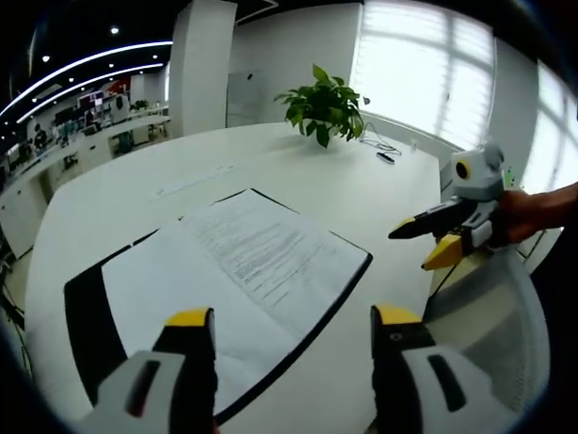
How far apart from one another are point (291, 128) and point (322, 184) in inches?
33.06

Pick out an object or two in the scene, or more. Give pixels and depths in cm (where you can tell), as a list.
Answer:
- bright window [422, 68]
- open folder [88, 312]
- whole potted plant [323, 105]: 73.2 cm

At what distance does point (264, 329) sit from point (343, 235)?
0.23 m

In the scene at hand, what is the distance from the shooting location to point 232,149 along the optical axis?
739 mm

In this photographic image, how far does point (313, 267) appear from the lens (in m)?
0.28

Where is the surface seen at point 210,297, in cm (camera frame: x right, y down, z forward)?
(-10.1, 10.3, 22.4)

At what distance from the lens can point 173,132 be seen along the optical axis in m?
2.42

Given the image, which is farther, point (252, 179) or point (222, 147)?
point (222, 147)

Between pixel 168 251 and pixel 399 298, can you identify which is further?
pixel 168 251

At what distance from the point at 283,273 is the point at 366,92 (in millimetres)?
2496

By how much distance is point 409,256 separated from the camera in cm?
33.1

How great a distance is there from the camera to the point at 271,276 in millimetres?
263

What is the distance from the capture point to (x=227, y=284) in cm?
24.4

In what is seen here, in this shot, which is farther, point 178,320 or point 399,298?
point 399,298

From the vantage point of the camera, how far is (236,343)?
0.18 m

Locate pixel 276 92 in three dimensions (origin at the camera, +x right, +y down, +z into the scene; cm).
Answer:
(-19.9, -187.7, 257.4)

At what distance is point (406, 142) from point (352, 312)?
7.593ft

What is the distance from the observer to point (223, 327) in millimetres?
194
